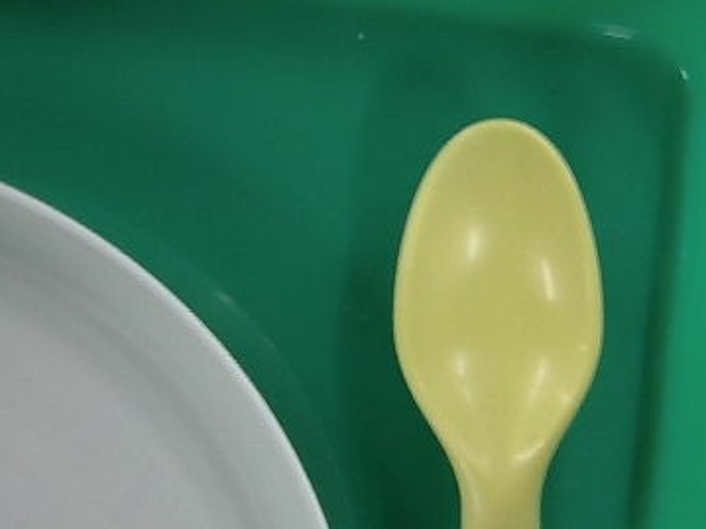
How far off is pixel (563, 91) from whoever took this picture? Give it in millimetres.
approximately 167 millimetres
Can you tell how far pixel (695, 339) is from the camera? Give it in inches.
approximately 6.2 inches
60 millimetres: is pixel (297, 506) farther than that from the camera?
yes
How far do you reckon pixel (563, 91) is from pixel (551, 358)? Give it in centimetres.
approximately 5.2 centimetres
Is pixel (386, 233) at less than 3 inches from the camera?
no
